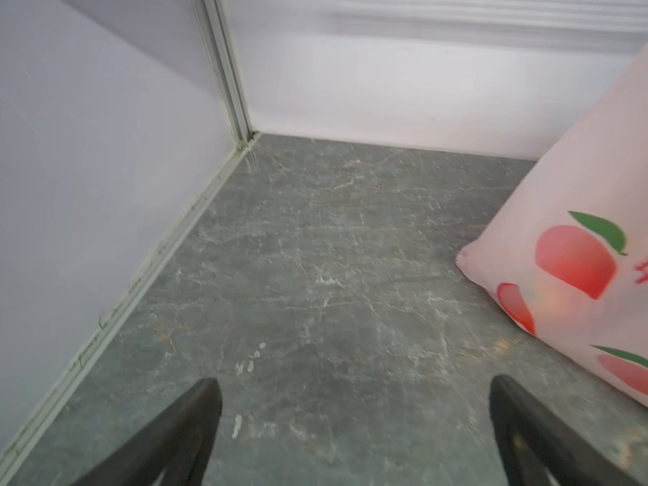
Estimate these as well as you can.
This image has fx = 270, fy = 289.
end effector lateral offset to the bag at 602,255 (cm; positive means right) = 18.0
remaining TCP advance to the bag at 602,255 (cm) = 10.2
